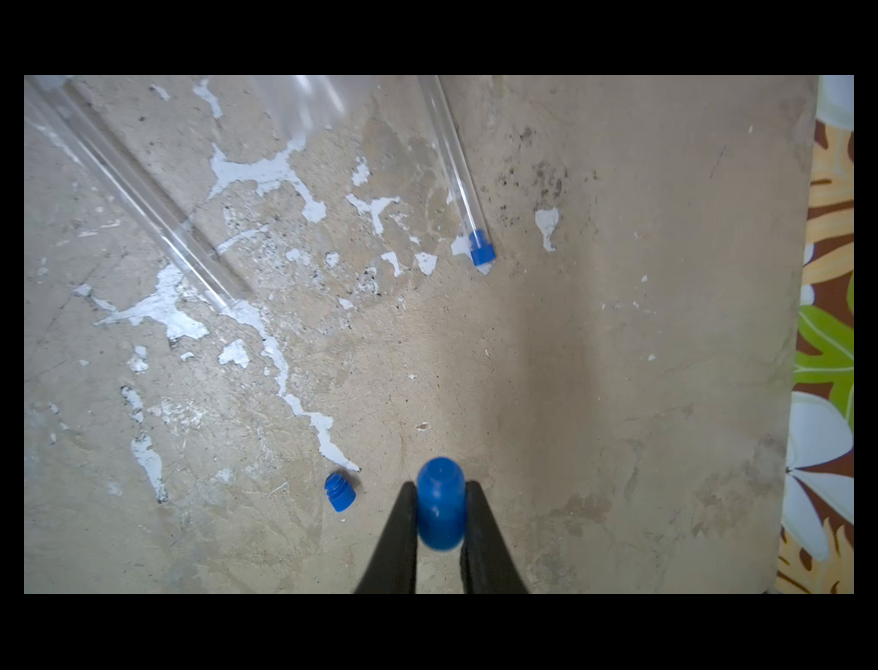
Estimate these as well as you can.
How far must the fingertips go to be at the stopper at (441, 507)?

0.7 inches

